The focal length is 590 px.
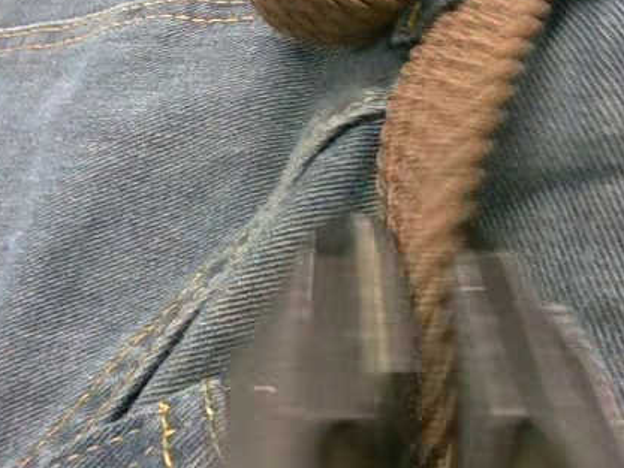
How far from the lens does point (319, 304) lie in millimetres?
69

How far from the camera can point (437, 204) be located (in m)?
0.082

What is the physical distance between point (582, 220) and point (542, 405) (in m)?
0.039

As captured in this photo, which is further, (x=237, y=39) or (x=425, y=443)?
(x=237, y=39)

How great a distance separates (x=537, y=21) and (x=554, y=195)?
28 millimetres

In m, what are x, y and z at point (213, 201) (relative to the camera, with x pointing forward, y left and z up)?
(0.125, 0.020, 0.007)

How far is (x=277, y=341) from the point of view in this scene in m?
0.066

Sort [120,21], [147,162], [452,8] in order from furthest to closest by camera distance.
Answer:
[120,21] > [147,162] > [452,8]

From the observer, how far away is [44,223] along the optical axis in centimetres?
14.5

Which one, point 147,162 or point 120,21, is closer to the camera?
point 147,162

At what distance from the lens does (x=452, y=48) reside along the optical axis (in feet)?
0.298

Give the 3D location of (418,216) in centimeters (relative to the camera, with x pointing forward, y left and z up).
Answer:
(8.2, -1.5, 0.3)

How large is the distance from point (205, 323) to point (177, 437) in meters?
0.019

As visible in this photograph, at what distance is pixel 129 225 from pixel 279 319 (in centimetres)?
7.4

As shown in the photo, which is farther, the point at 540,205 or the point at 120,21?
the point at 120,21

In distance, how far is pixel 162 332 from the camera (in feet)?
0.375

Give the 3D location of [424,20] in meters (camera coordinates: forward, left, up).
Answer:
(0.099, -0.019, 0.037)

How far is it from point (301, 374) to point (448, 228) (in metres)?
0.031

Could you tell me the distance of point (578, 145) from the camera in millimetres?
87

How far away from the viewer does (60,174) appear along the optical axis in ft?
0.491

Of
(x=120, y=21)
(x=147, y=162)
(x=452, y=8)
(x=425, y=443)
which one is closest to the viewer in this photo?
(x=425, y=443)

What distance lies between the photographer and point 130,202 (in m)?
0.135

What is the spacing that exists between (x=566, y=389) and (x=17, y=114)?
6.49 inches
